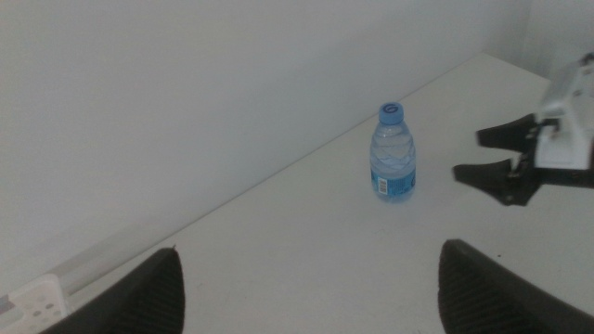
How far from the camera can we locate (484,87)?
79.2 cm

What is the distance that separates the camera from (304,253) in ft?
2.03

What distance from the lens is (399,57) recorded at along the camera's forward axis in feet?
2.52

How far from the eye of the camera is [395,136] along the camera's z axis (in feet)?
1.85

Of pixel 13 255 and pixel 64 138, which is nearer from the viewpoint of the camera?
pixel 64 138

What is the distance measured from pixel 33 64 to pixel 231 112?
0.26 meters

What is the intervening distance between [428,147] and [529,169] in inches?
10.69

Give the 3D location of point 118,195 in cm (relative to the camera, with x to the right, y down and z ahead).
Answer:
(-25.6, 4.1, 60.6)

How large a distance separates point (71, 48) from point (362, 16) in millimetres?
420

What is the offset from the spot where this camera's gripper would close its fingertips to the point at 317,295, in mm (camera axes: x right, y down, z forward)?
(24, 142, 448)

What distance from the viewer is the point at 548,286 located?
1.670ft

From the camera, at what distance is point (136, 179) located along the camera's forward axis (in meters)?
0.61

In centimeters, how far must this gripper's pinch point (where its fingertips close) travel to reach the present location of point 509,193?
40.3

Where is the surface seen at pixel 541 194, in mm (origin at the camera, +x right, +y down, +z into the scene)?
(349, 39, 603)

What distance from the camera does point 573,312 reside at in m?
0.08

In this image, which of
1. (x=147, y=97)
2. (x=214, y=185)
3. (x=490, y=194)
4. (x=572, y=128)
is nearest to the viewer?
(x=572, y=128)

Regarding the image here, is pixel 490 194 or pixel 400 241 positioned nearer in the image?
pixel 490 194

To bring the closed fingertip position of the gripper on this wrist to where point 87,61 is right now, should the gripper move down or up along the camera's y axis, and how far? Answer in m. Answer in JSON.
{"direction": "up", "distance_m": 0.152}

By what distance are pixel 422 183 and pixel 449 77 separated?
0.29 metres

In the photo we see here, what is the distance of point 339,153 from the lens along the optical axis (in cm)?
75.7

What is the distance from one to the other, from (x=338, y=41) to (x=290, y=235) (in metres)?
0.32

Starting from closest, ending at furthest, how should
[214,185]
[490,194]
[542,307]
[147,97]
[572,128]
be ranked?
1. [542,307]
2. [572,128]
3. [490,194]
4. [147,97]
5. [214,185]

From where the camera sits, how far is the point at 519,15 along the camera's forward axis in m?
0.89

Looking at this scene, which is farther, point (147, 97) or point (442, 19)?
point (442, 19)

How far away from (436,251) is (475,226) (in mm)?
68

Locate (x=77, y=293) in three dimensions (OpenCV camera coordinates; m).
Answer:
(-0.341, 0.197, 0.657)

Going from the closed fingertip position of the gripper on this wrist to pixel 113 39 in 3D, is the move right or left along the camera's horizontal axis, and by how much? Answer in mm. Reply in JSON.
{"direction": "left", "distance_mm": 215}
